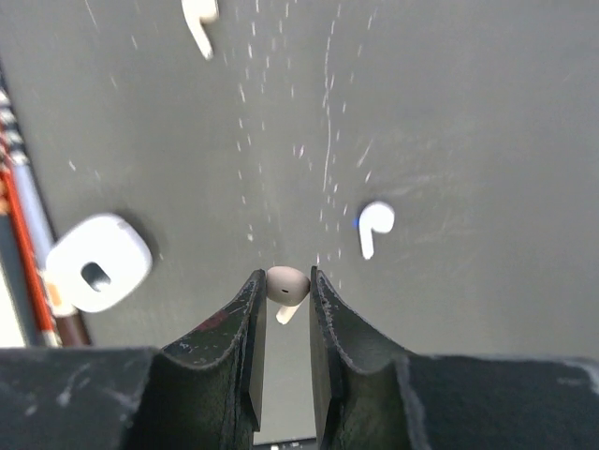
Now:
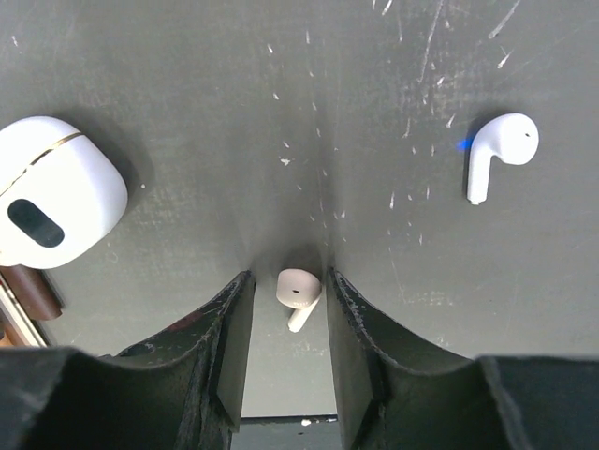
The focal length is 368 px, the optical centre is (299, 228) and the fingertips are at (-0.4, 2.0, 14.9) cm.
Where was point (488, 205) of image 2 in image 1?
[376, 260]
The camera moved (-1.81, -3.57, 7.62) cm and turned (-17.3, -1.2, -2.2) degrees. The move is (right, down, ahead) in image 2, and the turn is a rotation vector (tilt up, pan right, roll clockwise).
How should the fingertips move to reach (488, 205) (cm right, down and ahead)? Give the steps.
In image 1: (376, 260)
Lens distortion: small
Without the rotation = (376, 260) rotated by (17.3, 1.2, 2.2) degrees = (387, 151)
Shift in x = 387 − 488 = -101 px
Pixels from centre = 387 − 299 = 88 px
Depth = (focal length × move right − pixels from centre × move ahead) / shift = (368 × (-1.81) − 88 × 7.62) / (-101) = (-666.08 − 670.56) / (-101) = -1336.64 / (-101) = 13.2 cm
Right of the camera = (x − centre x) × depth / focal length = (488 − 299) × 13.2 / 368 = 6.8 cm
Down from the camera = (y − centre y) × depth / focal length = (205 − 228) × 13.2 / 368 = -0.8 cm
Offset = (right, down, depth) − fingertips = (6.8, -0.8, 13.2) − (-0.4, 2.0, 14.9) = (7.2, -2.8, -1.7) cm
Would the fingertips close on that exact spot? no
